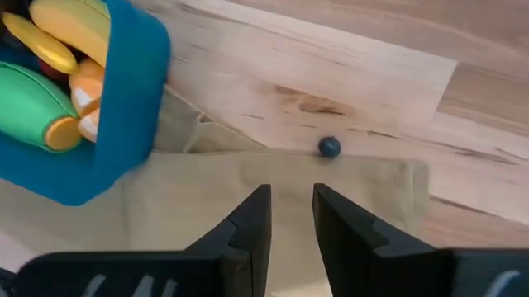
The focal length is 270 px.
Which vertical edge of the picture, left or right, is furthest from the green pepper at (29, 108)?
Right.
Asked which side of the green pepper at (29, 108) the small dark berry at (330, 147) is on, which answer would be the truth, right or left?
Right.
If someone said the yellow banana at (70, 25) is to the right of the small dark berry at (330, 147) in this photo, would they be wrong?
Yes.
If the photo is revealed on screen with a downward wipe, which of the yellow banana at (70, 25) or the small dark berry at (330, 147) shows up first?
The yellow banana.
